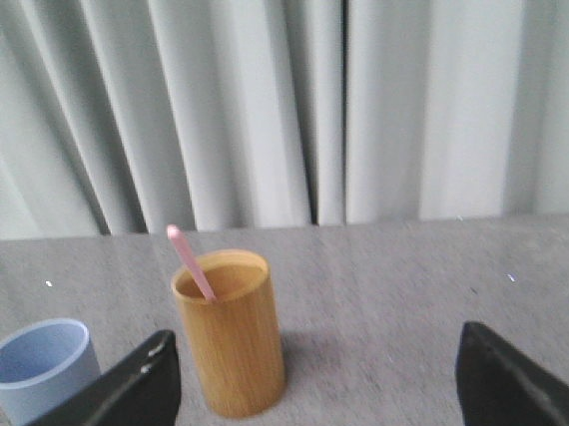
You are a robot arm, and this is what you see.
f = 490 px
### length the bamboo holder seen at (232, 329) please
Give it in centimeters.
About 14.9cm

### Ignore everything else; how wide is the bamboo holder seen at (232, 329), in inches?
About 2.9in

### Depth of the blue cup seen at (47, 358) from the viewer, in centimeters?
About 43.3cm

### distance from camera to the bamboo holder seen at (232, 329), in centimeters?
About 40.4cm

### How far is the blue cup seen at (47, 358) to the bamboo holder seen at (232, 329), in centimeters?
About 17.1cm

